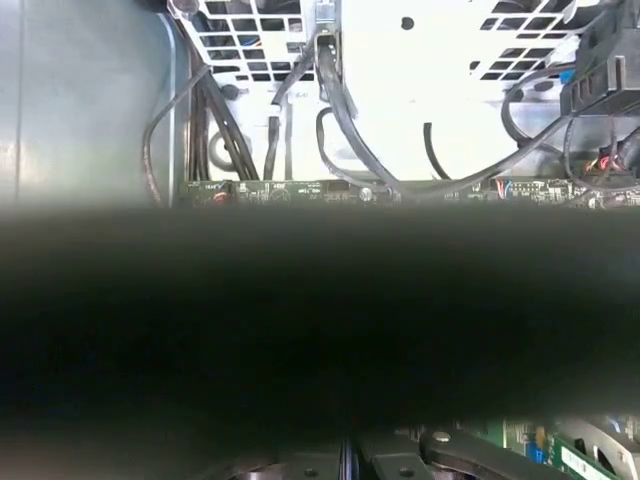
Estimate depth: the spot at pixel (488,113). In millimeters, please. roughly 251 mm
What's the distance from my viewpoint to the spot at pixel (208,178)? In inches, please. roughly 9.9 in
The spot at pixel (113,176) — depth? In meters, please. roughly 0.162 m
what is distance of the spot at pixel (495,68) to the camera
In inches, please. roughly 9.0 in
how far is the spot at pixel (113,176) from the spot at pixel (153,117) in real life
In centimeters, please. roughly 5.8 cm
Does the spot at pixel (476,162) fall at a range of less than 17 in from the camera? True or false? true
